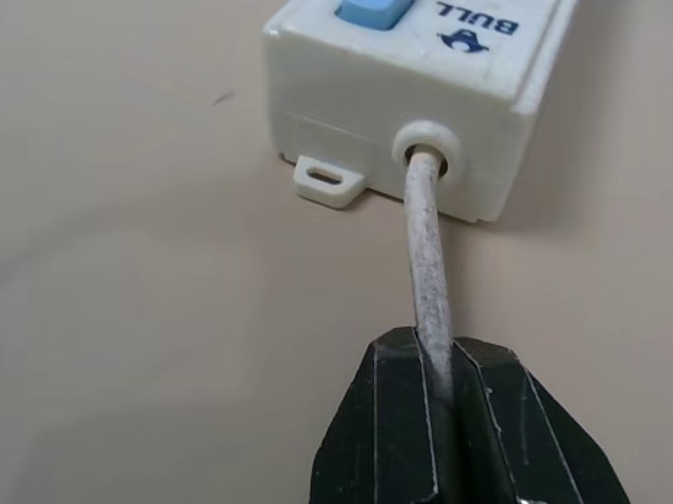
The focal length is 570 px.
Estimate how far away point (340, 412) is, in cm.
7.0
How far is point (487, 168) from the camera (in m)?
0.129
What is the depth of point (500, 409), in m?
0.070
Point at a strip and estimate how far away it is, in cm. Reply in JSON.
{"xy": [426, 51], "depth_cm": 12.1}
